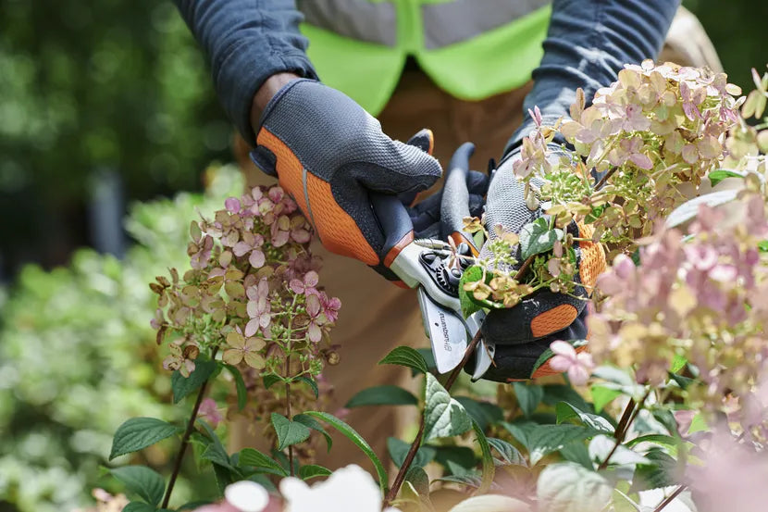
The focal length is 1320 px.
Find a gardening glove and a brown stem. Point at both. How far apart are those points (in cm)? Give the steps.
Gardening glove: at (543, 304), depth ≈ 93.2 cm
Brown stem: at (421, 424), depth ≈ 95.5 cm
Gap in the image plane ≈ 12.2 cm
Depth gap = 95.5 − 93.2 = 2.3 cm
Distance = √(gap in the image plane² + depth gap²) = √(12.2² + 2.3²) = 12.4 cm
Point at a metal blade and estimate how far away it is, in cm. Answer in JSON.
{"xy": [442, 332], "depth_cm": 97.3}
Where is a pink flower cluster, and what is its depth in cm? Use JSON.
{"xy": [248, 290], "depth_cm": 99.2}
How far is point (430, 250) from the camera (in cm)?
100.8
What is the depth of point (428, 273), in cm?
99.5
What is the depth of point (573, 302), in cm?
94.2
